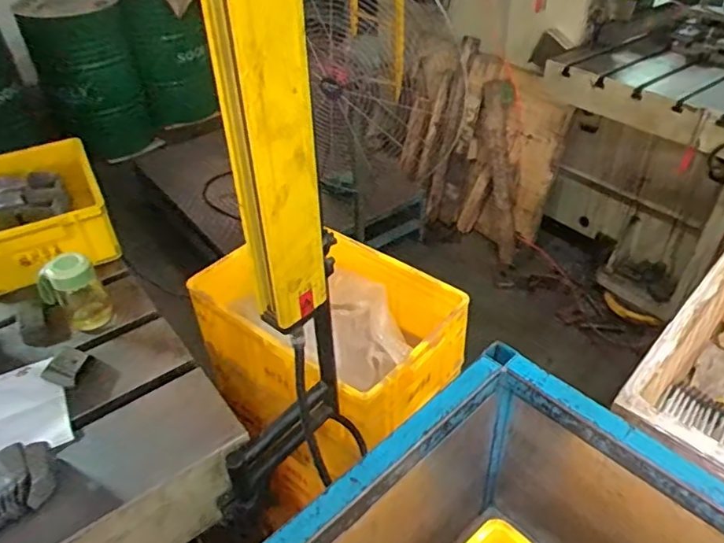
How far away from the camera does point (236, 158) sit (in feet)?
1.77

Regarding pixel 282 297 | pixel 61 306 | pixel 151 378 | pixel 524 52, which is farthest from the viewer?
pixel 524 52

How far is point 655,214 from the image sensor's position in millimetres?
2492

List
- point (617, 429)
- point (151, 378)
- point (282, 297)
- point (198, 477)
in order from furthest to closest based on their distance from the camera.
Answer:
point (151, 378)
point (198, 477)
point (617, 429)
point (282, 297)

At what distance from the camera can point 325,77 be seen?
5.488 feet

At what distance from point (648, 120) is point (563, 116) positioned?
54.5cm

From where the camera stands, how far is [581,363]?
2.52m

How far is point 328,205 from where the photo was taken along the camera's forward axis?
92.23 inches

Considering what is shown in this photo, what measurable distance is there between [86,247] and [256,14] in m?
0.82

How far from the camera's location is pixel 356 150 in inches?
82.96

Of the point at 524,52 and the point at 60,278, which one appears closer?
the point at 60,278

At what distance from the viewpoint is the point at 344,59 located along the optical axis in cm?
167.9

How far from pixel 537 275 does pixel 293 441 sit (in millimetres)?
2197

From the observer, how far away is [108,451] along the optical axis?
31.96 inches

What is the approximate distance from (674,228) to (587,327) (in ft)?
1.87

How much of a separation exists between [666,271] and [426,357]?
192.3 centimetres

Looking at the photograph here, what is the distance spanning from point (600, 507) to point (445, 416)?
32.2 cm

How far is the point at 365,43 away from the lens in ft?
5.53

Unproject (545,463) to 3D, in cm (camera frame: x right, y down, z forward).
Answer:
(30.0, 31.3, 92.2)

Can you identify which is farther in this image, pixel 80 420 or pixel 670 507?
pixel 80 420

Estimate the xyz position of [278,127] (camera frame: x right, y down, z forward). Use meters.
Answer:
(-0.075, -0.130, 0.517)

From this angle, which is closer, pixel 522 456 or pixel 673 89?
pixel 522 456

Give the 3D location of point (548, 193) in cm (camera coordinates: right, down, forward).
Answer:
(92.6, -38.5, 280.7)
